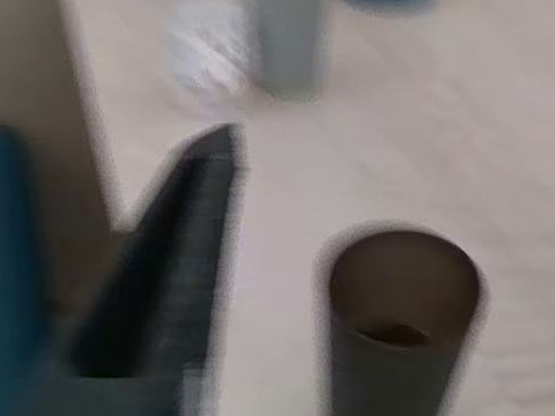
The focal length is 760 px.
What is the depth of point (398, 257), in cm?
37.5
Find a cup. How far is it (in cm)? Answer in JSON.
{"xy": [397, 350], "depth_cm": 32.0}
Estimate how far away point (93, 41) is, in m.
0.762
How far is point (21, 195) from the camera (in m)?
1.052
